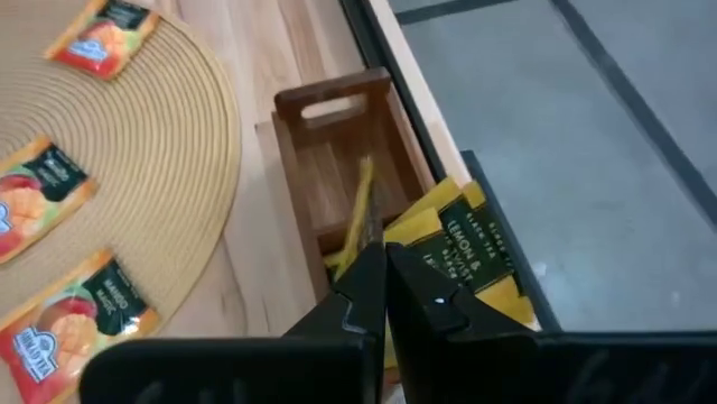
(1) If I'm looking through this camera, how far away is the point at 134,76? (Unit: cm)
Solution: The camera is 29.1 cm from the point at 134,76.
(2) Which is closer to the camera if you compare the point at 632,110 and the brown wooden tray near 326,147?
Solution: Pretty sure it's the brown wooden tray near 326,147.
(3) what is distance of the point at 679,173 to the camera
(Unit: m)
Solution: I'd say 1.160 m.
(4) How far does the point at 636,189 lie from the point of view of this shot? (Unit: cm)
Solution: It's 113.9 cm away.
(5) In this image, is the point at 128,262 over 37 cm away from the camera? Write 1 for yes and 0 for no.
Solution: 0
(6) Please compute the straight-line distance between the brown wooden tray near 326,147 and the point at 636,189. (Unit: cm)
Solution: Somewhere around 125.9 cm.
